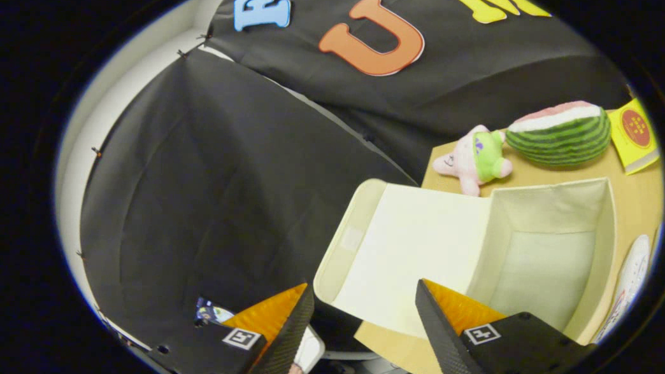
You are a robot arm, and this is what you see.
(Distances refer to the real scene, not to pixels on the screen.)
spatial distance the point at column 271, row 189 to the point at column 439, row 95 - 0.736 meters
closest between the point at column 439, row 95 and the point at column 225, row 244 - the point at column 439, row 95
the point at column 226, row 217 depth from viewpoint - 0.745 meters
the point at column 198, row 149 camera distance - 0.710 meters
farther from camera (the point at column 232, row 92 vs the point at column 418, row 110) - the point at column 232, row 92
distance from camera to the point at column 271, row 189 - 0.808 meters
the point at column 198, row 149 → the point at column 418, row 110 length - 0.878 meters
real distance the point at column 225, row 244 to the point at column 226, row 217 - 0.129 meters
